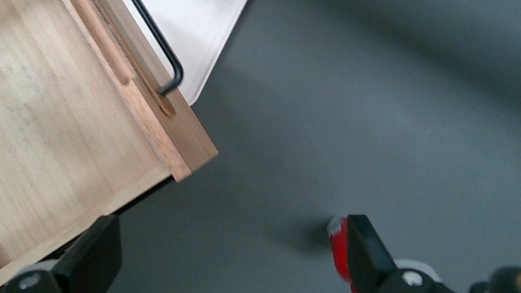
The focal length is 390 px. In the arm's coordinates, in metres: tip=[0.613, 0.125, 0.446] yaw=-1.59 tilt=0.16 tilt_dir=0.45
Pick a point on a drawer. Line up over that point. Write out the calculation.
Drawer: pixel (19, 120)
Where the gripper would land: (271, 127)
Gap right in the image ≈ -0.266 m
Gap up in the image ≈ 0.030 m
Image right, in the arm's axes = (cos(yaw), sin(yaw)) = (cos(-1.59), sin(-1.59)) = (-0.019, -1.000)
Image up, in the arm's axes = (-sin(yaw), cos(yaw)) = (1.000, -0.019)
Move = gap right × image right + gap up × image up = -0.266 × (-0.019, -1.000) + 0.030 × (1.000, -0.019) = (0.035, 0.265) m
Goal = tip + move = (0.613, 0.125) + (0.035, 0.265) = (0.648, 0.390) m
Distance to move = √(0.035² + 0.265²) = 0.267 m
Lined up already (within 0.02 m)? 0.267 ≥ 0.02, so no
